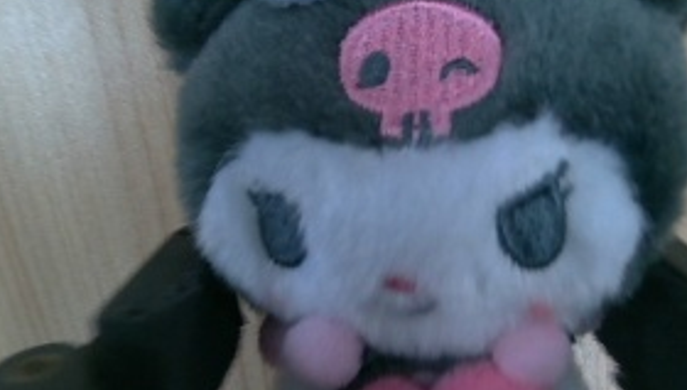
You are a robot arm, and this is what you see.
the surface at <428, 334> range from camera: 6.6 centimeters.
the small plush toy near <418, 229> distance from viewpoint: 6.3 centimeters.
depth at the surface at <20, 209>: 11.3 centimeters.
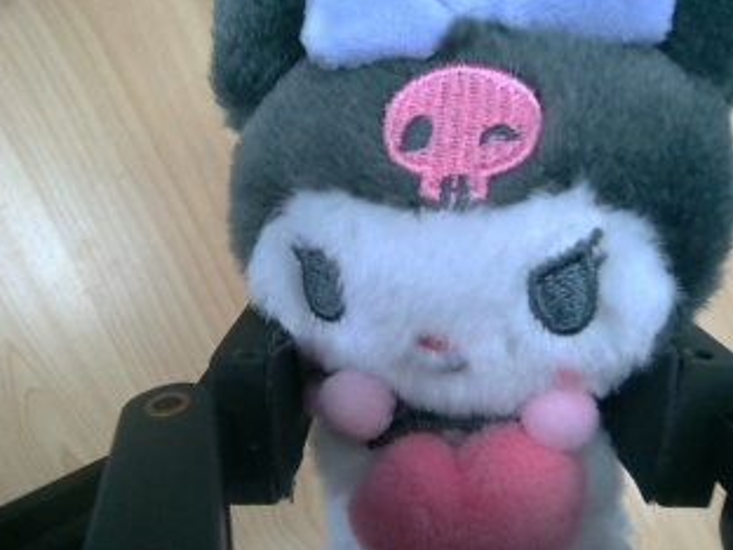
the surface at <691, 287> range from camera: 6.9 centimeters.
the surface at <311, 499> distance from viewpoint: 31.4 centimeters.
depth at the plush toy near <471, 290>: 6.9 centimeters.
